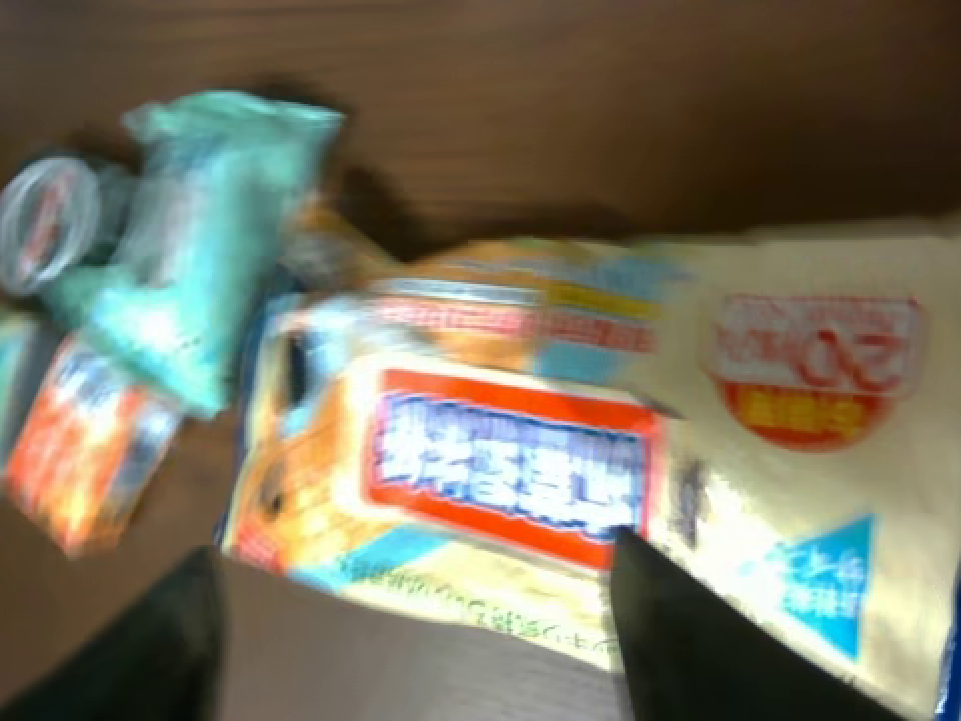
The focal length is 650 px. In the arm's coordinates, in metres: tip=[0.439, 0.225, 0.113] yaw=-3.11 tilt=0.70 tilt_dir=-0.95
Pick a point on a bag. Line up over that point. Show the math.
Bag: at (563, 461)
Where the gripper would land: (527, 536)
Error right in the image ≈ 0.010 m
Error up in the image ≈ 0.019 m
Image right, in the arm's axes = (cos(yaw), sin(yaw)) = (cos(-3.11), sin(-3.11)) = (-1.000, -0.032)
Image up, in the arm's axes = (-sin(yaw), cos(yaw)) = (0.032, -1.000)
Move = error right × image right + error up × image up = 0.010 × (-1.000, -0.032) + 0.019 × (0.032, -1.000) = (-0.009, -0.019) m
Goal = tip + move = (0.439, 0.225) + (-0.009, -0.019) = (0.430, 0.206) m
Distance to move = √((-0.009)² + (-0.019)²) = 0.021 m
Already lined up (within 0.02 m)? 0.021 ≥ 0.02, so no
